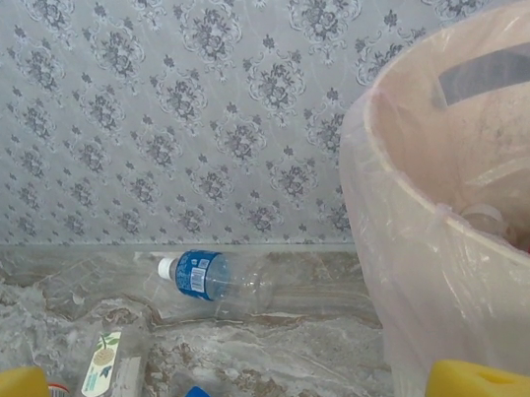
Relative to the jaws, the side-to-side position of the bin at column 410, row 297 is 6.9 cm right.
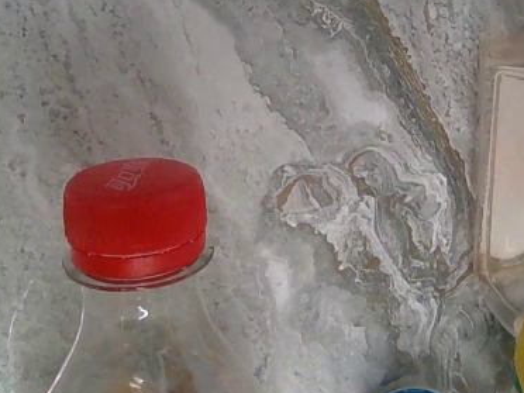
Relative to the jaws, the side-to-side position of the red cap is 2.1 cm left.
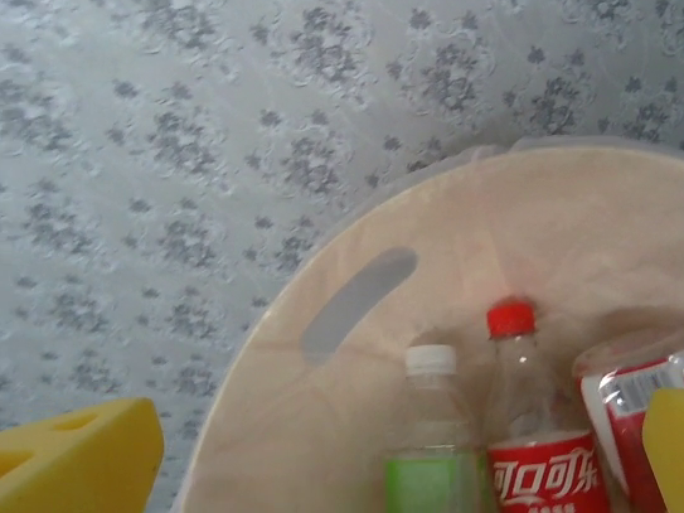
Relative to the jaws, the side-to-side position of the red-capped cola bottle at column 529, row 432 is 7.4 cm right.
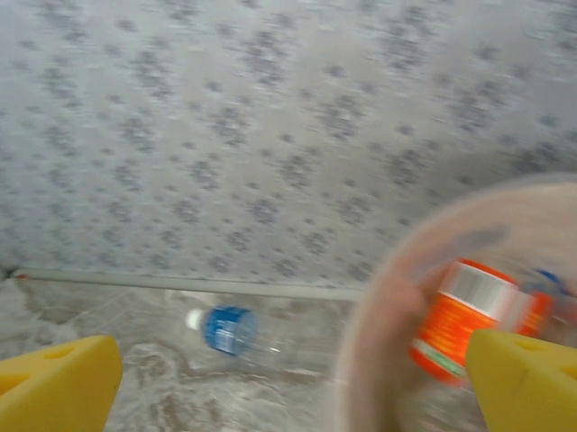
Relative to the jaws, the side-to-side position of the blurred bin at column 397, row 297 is 6.2 cm right.
